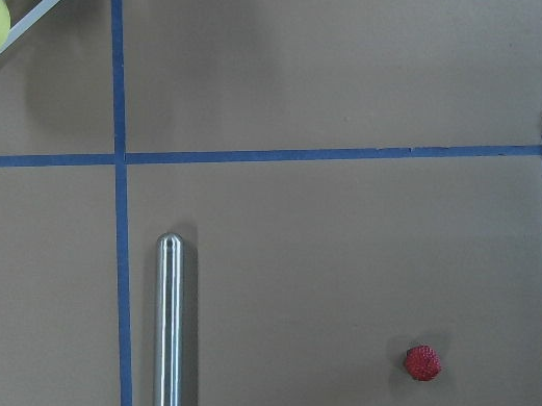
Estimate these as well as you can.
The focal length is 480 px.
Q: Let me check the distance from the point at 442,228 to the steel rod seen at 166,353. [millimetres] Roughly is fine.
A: 272
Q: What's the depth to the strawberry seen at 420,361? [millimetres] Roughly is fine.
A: 414
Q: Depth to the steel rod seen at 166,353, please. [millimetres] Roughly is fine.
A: 404
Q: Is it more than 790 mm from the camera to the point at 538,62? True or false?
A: false
